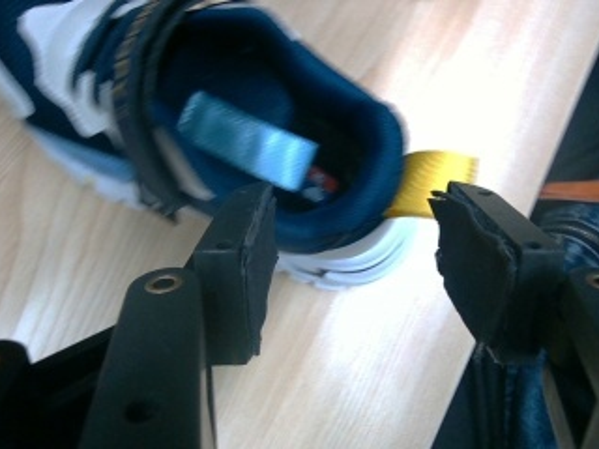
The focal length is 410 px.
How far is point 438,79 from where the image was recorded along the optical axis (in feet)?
0.772

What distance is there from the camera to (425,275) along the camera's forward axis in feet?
0.728

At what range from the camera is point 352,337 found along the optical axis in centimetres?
21.6

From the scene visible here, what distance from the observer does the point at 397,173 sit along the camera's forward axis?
0.134 meters

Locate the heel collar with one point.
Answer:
[347, 178]

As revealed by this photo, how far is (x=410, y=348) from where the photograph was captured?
21.7cm

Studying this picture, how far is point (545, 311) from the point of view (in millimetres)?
76

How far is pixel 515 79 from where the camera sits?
238mm

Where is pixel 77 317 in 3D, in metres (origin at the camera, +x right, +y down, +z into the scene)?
(-0.110, 0.046, 0.210)

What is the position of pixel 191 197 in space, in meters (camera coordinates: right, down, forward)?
(-0.041, -0.010, 0.160)

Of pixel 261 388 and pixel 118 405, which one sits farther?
pixel 261 388

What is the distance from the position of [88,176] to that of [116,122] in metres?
0.088

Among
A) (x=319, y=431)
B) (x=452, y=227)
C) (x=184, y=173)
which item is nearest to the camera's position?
(x=452, y=227)

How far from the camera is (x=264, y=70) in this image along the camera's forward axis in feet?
0.515

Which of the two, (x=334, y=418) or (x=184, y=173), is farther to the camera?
(x=334, y=418)

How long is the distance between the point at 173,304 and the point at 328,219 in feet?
0.244

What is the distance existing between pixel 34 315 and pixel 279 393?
0.127 meters

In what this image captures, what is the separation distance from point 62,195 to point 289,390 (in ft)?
0.502
